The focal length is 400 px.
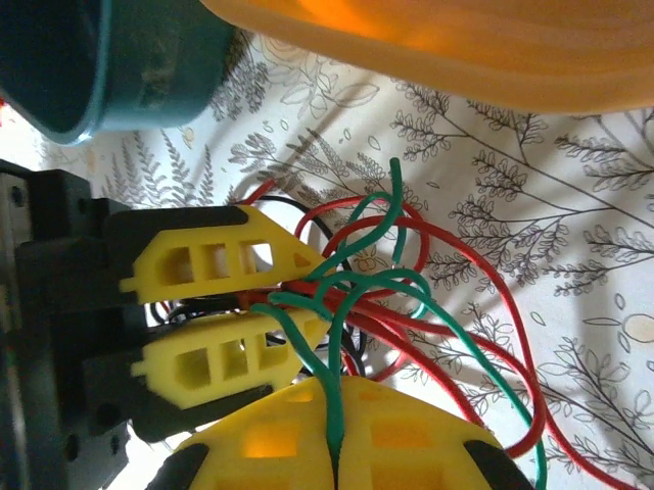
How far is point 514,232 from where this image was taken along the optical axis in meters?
0.133

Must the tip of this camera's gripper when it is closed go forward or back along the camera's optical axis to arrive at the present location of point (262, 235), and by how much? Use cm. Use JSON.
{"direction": "forward", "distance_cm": 3.0}

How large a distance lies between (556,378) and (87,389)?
0.143 meters

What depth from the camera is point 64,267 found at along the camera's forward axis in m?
0.101

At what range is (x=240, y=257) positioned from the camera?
120 mm

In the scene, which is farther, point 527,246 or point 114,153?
point 114,153

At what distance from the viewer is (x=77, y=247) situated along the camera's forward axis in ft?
0.339

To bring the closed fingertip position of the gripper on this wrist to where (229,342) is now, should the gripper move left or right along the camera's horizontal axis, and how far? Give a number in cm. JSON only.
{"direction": "left", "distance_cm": 3.1}

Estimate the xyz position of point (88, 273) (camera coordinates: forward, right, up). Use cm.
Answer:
(10.2, -6.2, -0.7)

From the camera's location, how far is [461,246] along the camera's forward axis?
0.137 meters

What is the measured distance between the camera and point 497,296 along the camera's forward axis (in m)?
0.140

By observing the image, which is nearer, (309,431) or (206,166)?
(309,431)

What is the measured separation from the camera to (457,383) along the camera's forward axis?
0.509 feet

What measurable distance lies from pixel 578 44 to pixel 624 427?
117mm

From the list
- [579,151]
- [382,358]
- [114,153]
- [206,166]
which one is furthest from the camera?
[114,153]

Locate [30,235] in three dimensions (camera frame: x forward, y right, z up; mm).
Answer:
(112, -85, 3)

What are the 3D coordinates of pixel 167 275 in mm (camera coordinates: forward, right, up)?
(111, -46, -9)

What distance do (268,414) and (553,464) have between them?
0.122 meters

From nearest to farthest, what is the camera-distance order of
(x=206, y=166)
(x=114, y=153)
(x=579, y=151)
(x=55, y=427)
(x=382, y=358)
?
(x=55, y=427) < (x=579, y=151) < (x=382, y=358) < (x=206, y=166) < (x=114, y=153)

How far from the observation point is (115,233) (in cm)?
10.6

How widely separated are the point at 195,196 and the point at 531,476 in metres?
0.207

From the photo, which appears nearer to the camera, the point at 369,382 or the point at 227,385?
the point at 369,382

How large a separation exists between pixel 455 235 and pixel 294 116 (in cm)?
8.7

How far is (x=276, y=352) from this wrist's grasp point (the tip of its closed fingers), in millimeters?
36

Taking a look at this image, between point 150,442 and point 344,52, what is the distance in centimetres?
10.8

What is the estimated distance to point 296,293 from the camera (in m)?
0.123

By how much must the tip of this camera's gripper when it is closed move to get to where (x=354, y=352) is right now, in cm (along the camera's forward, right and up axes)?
(8.2, 0.9, -1.2)
